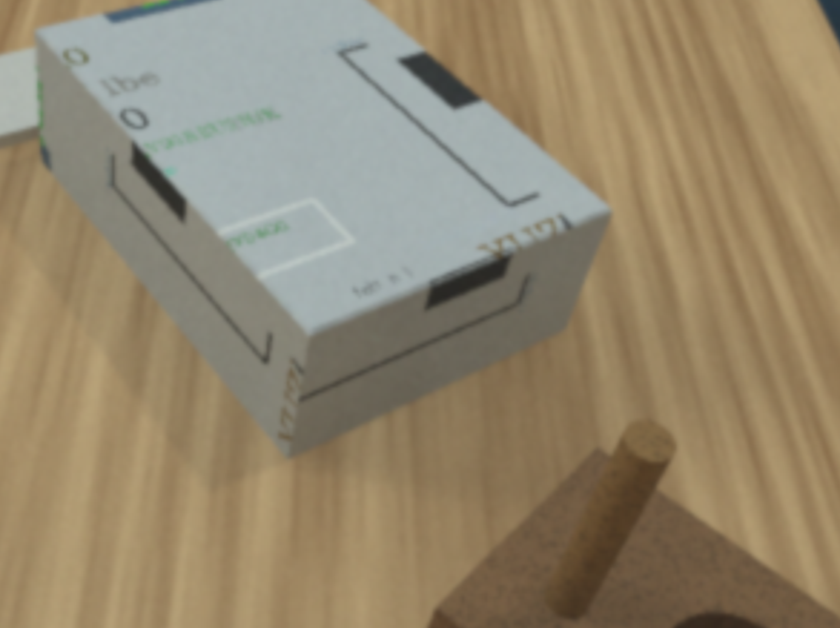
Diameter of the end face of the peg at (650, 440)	0.4 in
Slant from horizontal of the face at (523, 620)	0 deg
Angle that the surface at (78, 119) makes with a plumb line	0 deg
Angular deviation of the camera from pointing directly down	47 deg
